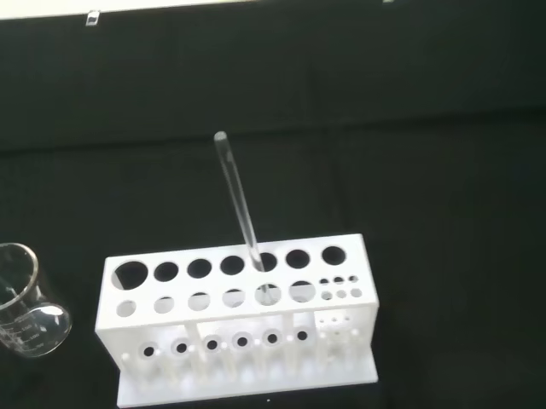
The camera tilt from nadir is 40 deg.
